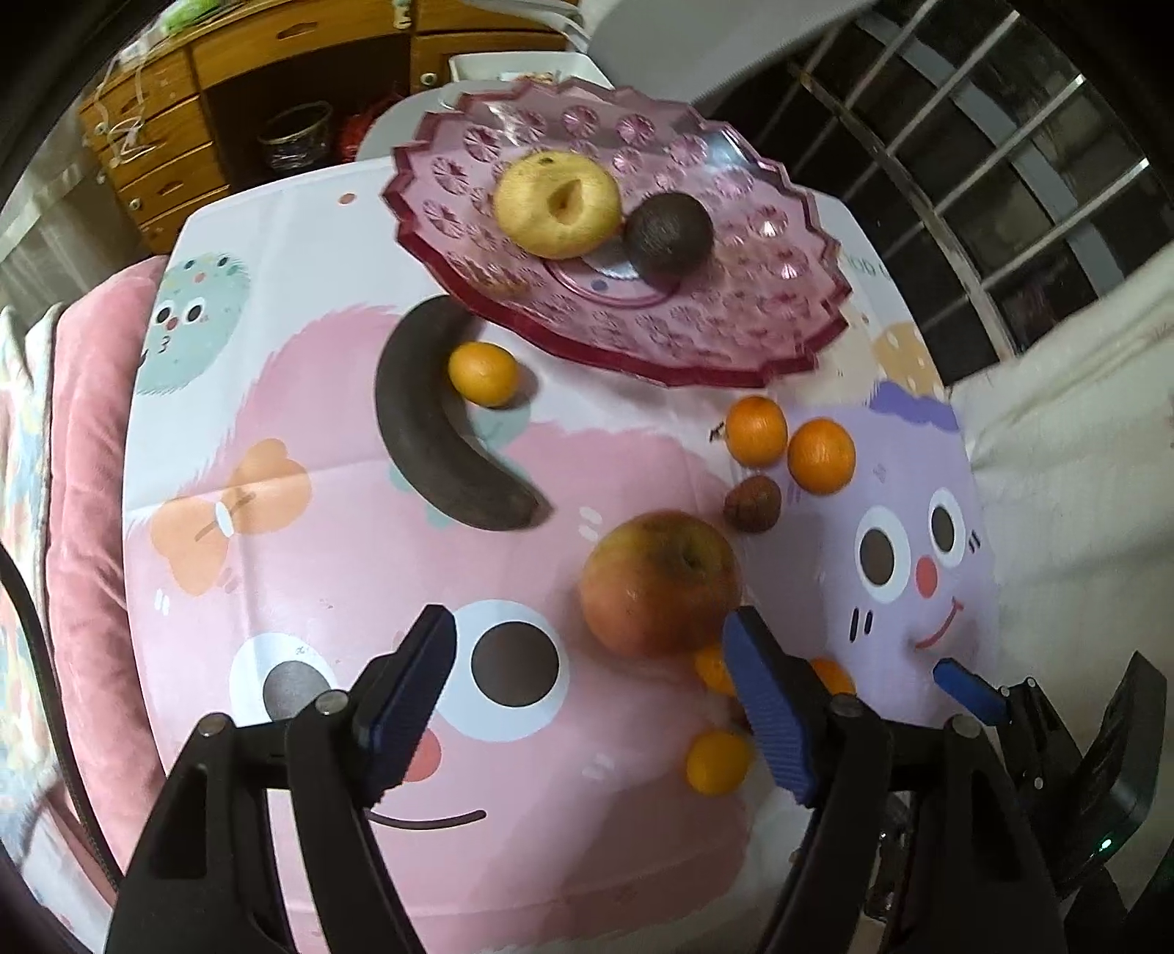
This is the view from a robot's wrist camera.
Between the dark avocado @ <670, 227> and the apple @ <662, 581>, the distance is 20 centimetres.
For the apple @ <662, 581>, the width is 7 centimetres.
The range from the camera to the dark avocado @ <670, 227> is 23 centimetres.
